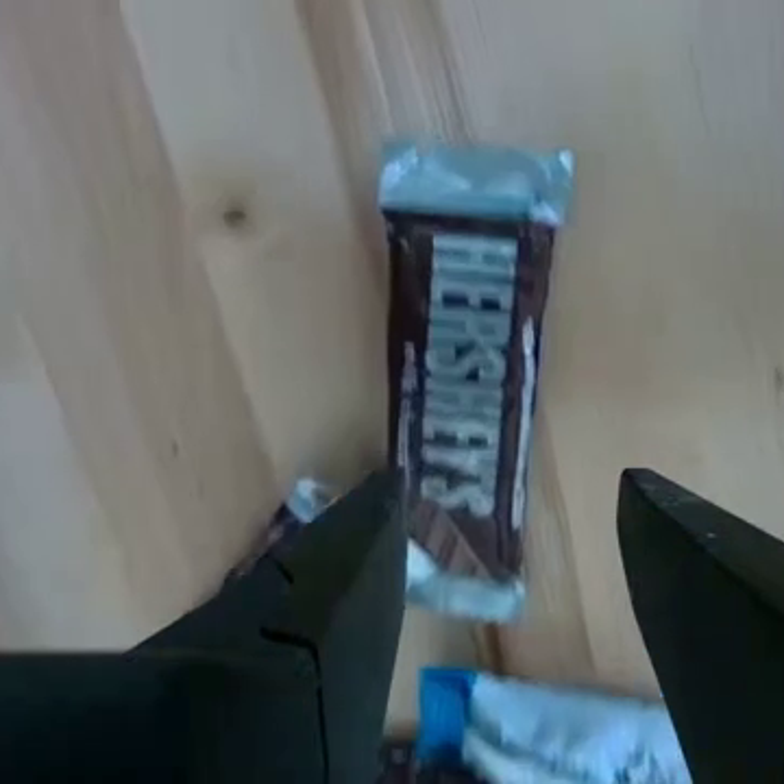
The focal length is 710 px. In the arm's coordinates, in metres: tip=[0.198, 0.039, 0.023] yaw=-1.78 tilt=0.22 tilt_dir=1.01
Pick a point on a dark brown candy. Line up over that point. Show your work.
Dark brown candy: at (467, 373)
Going straight down, the gripper lands at: (549, 441)
Gap right in the picture ≈ -0.013 m
Gap up in the picture ≈ 0.017 m
Picture right, in the arm's axes = (cos(yaw), sin(yaw)) = (cos(-1.78), sin(-1.78)) = (-0.208, -0.978)
Picture up, in the arm's axes = (-sin(yaw), cos(yaw)) = (0.978, -0.208)
Move = gap right × picture right + gap up × picture up = -0.013 × (-0.208, -0.978) + 0.017 × (0.978, -0.208) = (0.019, 0.009) m
Goal = tip + move = (0.198, 0.039) + (0.019, 0.009) = (0.217, 0.048) m
Length of the move = √(0.019² + 0.009²) = 0.021 m
Lined up to begin with (within 0.02 m)? 0.021 ≥ 0.02, so no
